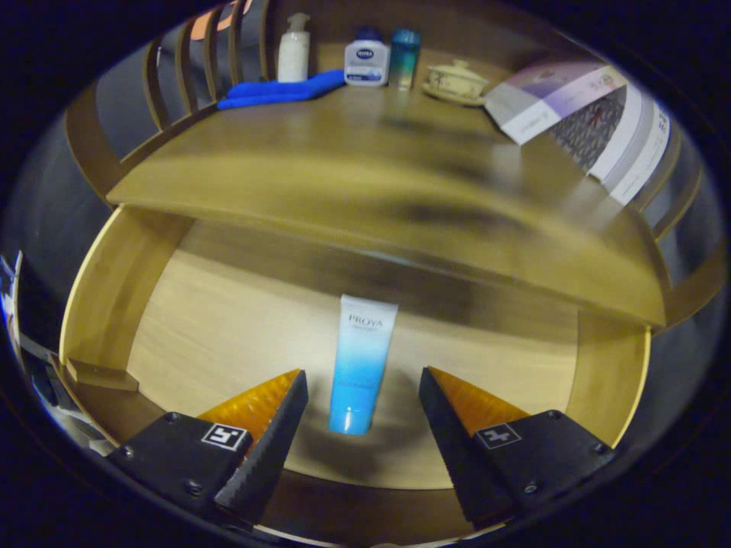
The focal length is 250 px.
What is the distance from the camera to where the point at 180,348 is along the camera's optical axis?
0.172 meters

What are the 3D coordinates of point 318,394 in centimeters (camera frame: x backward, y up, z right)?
(-17.2, -11.1, -3.8)

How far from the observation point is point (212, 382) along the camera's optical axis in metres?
0.163

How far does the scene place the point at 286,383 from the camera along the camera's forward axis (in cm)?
11.8

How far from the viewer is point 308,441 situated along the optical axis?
0.151 metres

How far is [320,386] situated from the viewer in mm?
175

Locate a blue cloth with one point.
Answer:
(280, 91)

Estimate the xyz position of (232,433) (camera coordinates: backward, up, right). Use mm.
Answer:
(-61, -67, -49)

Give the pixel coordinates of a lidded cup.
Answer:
(455, 80)

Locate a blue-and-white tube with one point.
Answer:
(360,365)

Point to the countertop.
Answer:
(345, 160)

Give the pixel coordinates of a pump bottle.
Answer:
(293, 49)

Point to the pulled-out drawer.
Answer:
[116, 281]

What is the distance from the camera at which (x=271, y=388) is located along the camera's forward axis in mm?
111

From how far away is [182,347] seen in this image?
17.3 centimetres

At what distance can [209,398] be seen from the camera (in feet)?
0.509
